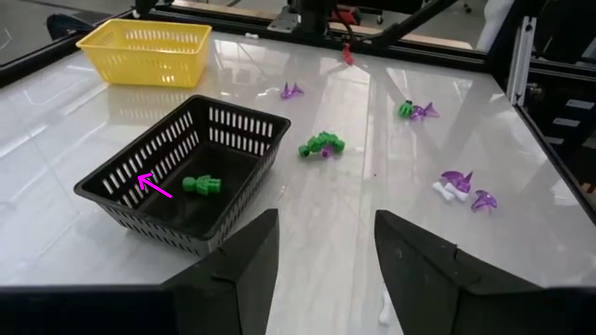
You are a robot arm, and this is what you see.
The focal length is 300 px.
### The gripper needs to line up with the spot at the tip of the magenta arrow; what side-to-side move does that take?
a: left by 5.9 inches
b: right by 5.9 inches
a

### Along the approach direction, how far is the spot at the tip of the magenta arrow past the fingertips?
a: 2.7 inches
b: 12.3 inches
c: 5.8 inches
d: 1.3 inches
c

